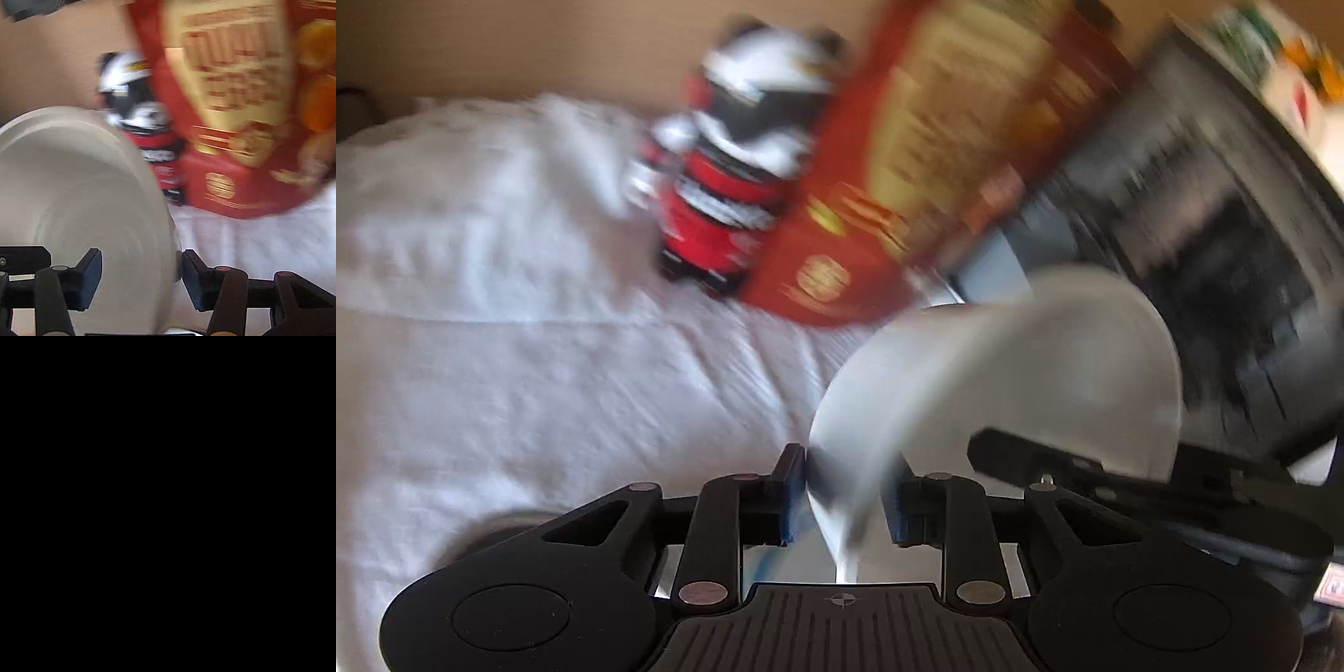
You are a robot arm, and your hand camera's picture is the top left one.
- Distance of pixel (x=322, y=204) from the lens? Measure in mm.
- 394 mm
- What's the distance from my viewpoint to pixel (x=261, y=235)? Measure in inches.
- 15.1 in
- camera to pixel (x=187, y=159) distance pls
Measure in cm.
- 36.9 cm
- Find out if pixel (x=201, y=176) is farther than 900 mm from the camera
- no
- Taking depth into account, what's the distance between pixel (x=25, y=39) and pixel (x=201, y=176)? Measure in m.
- 0.352 m
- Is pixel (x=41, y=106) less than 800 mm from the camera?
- yes
